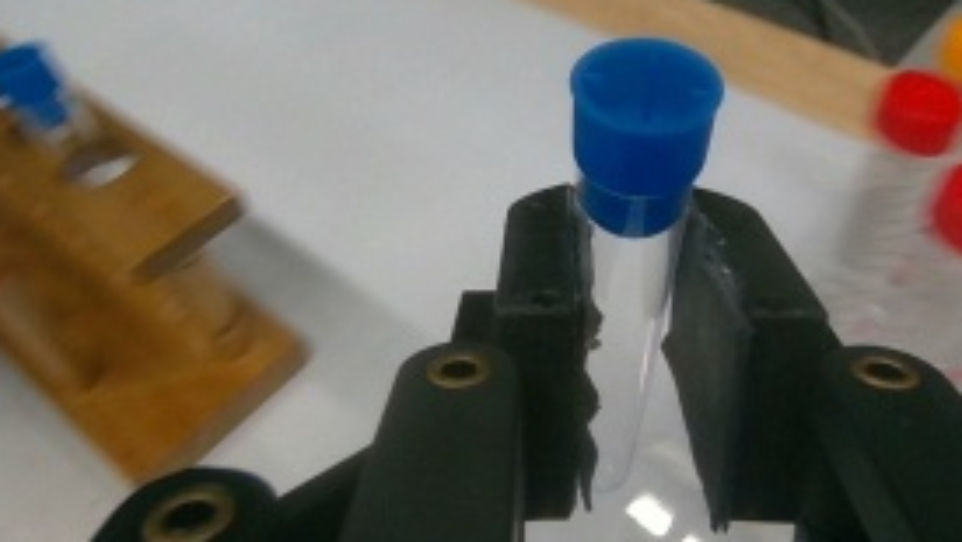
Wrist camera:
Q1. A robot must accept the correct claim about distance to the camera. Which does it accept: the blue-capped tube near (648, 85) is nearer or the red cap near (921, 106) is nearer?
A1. the blue-capped tube is nearer

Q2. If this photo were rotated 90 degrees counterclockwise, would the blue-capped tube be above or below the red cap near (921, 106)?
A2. below

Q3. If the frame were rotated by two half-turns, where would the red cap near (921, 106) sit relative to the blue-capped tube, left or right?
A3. right

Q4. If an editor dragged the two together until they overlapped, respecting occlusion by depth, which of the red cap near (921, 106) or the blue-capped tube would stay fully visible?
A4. the blue-capped tube

